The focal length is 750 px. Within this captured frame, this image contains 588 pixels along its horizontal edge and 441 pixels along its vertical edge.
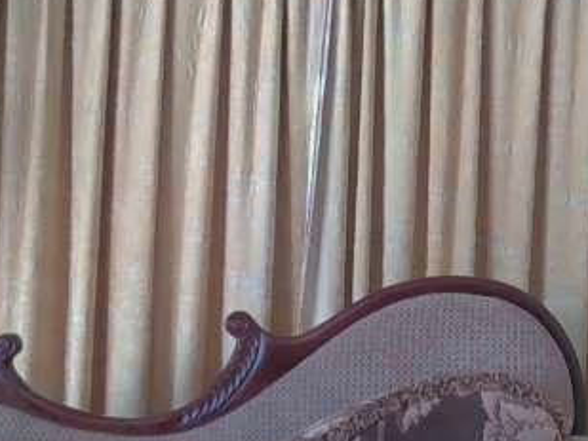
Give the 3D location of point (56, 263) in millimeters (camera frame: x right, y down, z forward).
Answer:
(-727, 135, 2296)

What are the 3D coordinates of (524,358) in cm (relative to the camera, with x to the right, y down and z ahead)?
(51.6, 30.9, 162.9)

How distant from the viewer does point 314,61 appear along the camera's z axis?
233.4 cm

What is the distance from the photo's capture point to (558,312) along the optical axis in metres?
2.24

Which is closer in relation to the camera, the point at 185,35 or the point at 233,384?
the point at 233,384

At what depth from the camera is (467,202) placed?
7.574 feet

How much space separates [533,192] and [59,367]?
5.100 feet

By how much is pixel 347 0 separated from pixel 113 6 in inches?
28.11

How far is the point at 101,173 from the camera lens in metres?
2.31

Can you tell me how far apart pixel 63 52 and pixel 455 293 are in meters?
1.44

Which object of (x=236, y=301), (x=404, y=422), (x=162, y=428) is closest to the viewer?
(x=404, y=422)

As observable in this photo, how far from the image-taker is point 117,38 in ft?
7.75

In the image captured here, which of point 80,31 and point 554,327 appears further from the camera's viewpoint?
point 80,31

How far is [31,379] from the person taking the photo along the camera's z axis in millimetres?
2216

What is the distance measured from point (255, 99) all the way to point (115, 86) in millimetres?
434

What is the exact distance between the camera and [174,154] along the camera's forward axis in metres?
2.32

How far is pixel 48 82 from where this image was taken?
235.6 cm

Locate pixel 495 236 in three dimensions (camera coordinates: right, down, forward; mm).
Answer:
(625, 53, 2300)

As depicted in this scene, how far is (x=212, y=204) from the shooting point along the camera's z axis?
2.30m

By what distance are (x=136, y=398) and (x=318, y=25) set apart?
1.26m

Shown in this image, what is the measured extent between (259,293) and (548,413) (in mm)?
1020

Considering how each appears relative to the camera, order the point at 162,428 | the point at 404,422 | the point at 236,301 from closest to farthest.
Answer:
the point at 404,422 → the point at 162,428 → the point at 236,301

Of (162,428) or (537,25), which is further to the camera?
(537,25)
